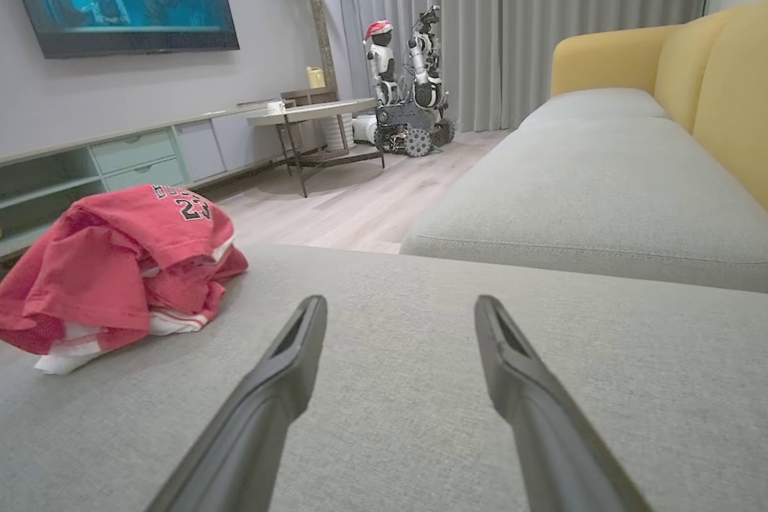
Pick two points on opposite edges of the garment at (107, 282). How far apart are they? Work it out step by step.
Physical size ~ 13.6 cm
Edges: (81, 199), (128, 344)
Apparent size = sqrt((128 - 81)**2 + (344 - 199)**2) = 152 px
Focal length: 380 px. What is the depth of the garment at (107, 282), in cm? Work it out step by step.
Distance from the camera = focal length * physical size / apparent size = 380 * 13.6 / 152 = 34.0 cm
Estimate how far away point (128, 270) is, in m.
0.344
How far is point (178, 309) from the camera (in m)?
0.364
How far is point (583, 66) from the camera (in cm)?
231.8
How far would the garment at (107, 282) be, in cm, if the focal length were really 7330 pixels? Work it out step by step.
Distance from the camera = focal length * physical size / apparent size = 7330 * 13.6 / 152 = 655.8 cm
